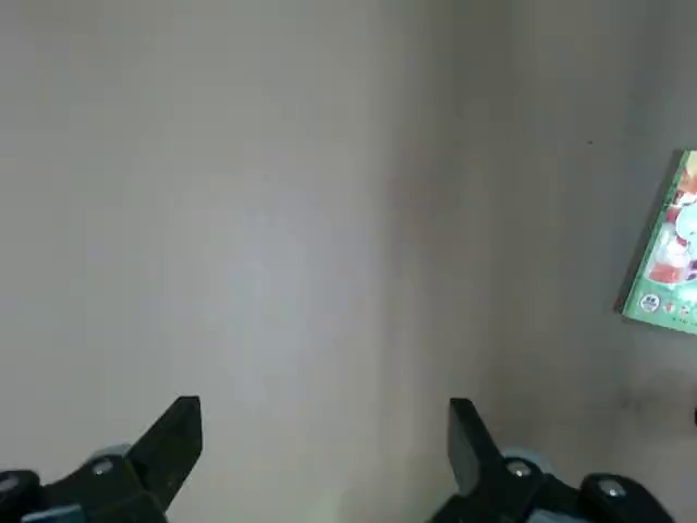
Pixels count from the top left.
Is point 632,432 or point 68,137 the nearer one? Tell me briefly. Measured from the camera, the closer of point 632,432 and point 68,137 is point 68,137.
